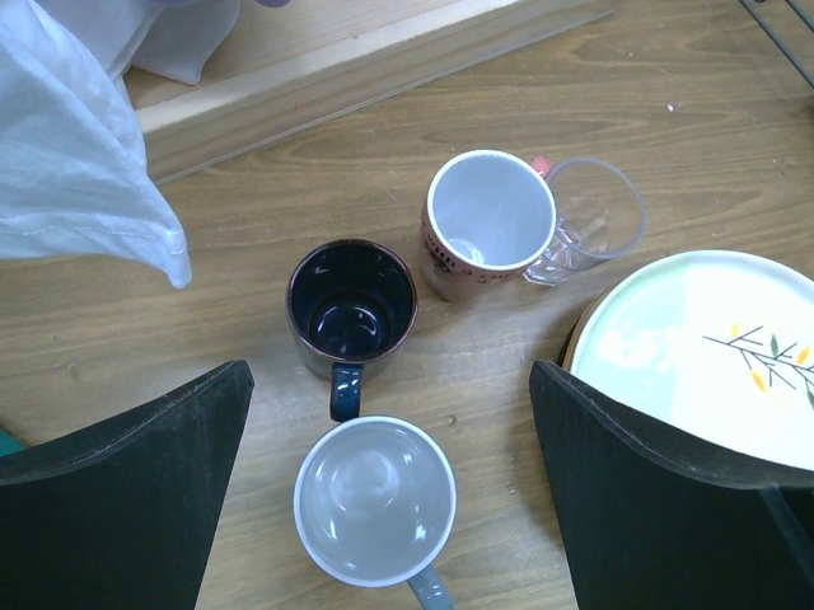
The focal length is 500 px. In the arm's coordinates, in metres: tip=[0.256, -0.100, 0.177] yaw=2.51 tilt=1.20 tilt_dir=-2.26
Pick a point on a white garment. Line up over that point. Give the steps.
White garment: at (78, 191)
Going straight down, the gripper lands at: (372, 407)
Offset right in the picture ≈ -0.085 m
Offset up in the picture ≈ 0.041 m
Picture right, in the arm's axes = (cos(yaw), sin(yaw)) = (cos(2.51), sin(2.51)) = (-0.807, 0.590)
Picture up, in the arm's axes = (-sin(yaw), cos(yaw)) = (-0.590, -0.807)
Move = offset right × picture right + offset up × picture up = -0.085 × (-0.807, 0.590) + 0.041 × (-0.590, -0.807) = (0.044, -0.083) m
New position = tip + move = (0.256, -0.100) + (0.044, -0.083) = (0.300, -0.183) m
Length of the move = √(0.044² + (-0.083)²) = 0.094 m
Lined up to begin with (within 0.02 m)? 0.094 ≥ 0.02, so no
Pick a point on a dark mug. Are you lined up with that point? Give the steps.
Dark mug: at (351, 301)
Going straight down, the gripper lands at: (372, 407)
Offset right in the picture ≈ -0.010 m
Offset up in the picture ≈ 0.072 m
Picture right, in the arm's axes = (cos(yaw), sin(yaw)) = (cos(2.51), sin(2.51)) = (-0.807, 0.590)
Picture up, in the arm's axes = (-sin(yaw), cos(yaw)) = (-0.590, -0.807)
Move = offset right × picture right + offset up × picture up = -0.010 × (-0.807, 0.590) + 0.072 × (-0.590, -0.807) = (-0.034, -0.064) m
New position = tip + move = (0.256, -0.100) + (-0.034, -0.064) = (0.222, -0.164) m
Length of the move = √((-0.034)² + (-0.064)²) = 0.072 m
Lined up (within 0.02 m)? 0.072 ≥ 0.02, so no
